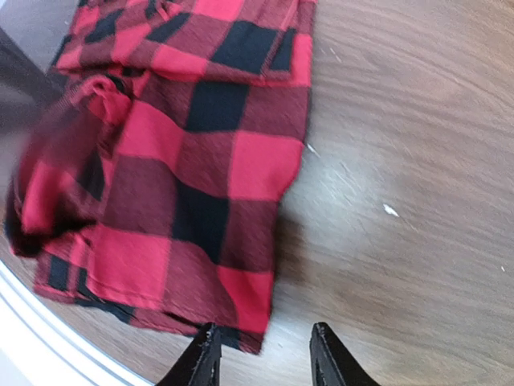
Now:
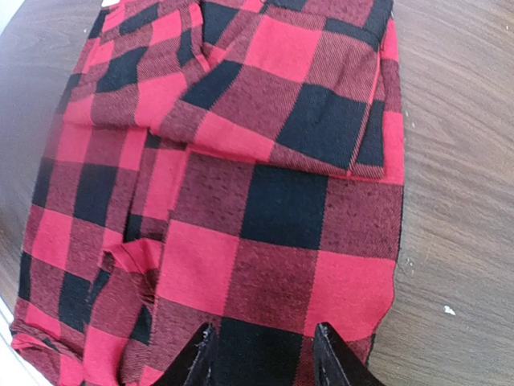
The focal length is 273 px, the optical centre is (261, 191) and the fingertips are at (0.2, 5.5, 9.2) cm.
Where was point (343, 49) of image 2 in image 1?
out of view
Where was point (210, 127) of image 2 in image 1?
[163, 54]
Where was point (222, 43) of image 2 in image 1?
[178, 1]
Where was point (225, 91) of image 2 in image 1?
[176, 31]
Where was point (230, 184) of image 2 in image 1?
[178, 95]
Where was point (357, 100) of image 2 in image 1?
[272, 27]
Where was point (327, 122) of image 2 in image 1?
[247, 44]
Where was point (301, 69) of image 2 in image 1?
[232, 12]
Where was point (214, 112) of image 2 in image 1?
[166, 44]
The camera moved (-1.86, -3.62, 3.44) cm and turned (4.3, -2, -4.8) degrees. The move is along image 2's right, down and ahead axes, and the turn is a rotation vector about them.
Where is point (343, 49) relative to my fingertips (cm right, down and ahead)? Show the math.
Same point in image 1: out of view, so can't triangulate
Depth by eye: about 13.3 cm
Right of the camera: about 4.6 cm
Down from the camera: about -7.9 cm
From the fingertips = (right, down, depth) - fingertips = (4.6, -7.9, 13.3) - (0.2, 5.5, 9.2) = (4.4, -13.4, 4.1) cm
Between the fingers? no
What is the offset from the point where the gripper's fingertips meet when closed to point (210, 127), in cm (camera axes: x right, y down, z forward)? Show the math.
Same point in image 1: (163, 54)
Lens distortion: too large to triangulate
Depth by eye: about 13.4 cm
Right of the camera = (x - centre x) * depth / focal length = (210 - 261) * 13.4 / 273 = -2.5 cm
Down from the camera = (y - centre y) * depth / focal length = (127 - 191) * 13.4 / 273 = -3.1 cm
From the fingertips = (right, down, depth) - fingertips = (-2.5, -3.1, 13.4) - (0.2, 5.5, 9.2) = (-2.7, -8.6, 4.2) cm
Between the fingers? no
